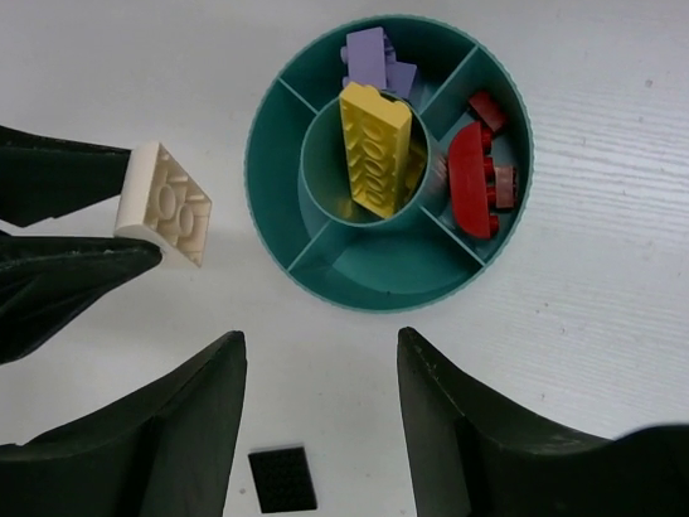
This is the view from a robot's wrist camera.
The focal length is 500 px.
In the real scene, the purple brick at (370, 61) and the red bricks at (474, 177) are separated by 81 mm, point to point.
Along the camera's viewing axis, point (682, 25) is 291 mm out.
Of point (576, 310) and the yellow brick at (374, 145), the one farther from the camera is point (576, 310).
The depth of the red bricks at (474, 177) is 270 mm.
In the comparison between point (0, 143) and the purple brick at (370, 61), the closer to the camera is point (0, 143).
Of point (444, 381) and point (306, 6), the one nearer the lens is point (444, 381).
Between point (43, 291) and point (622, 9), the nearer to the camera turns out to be point (43, 291).
